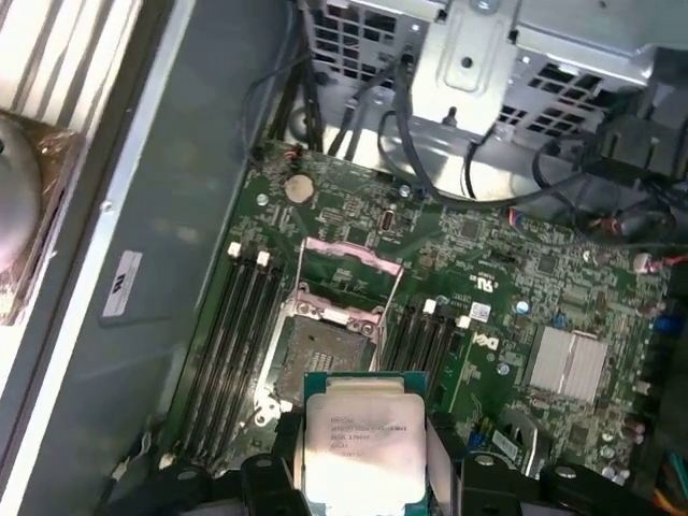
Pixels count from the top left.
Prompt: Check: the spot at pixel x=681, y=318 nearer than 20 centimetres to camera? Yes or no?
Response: No.

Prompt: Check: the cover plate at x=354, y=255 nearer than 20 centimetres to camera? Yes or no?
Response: No.

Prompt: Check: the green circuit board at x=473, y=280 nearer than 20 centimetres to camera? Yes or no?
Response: No.

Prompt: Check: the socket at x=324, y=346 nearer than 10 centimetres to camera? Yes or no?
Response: No.

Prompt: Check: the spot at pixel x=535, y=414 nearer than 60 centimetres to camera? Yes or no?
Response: Yes.

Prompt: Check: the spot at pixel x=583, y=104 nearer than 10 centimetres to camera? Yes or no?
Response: No.

